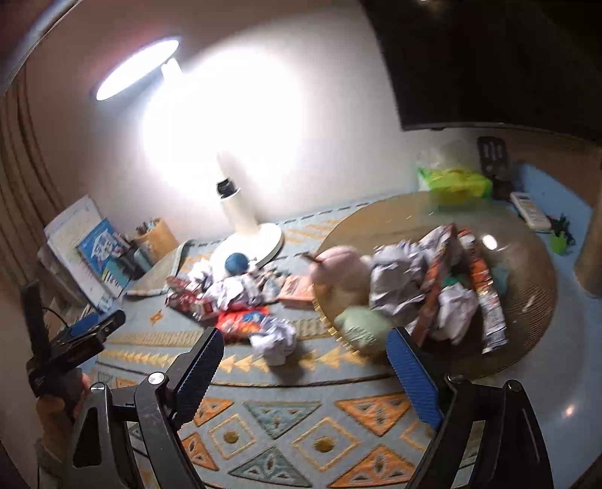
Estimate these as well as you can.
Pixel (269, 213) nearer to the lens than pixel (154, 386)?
No
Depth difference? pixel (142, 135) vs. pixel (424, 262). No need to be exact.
14 centimetres
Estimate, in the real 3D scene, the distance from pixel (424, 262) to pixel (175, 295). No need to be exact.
43 centimetres
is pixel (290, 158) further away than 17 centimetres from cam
Yes
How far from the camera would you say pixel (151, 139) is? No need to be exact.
39 centimetres
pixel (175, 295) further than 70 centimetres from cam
No
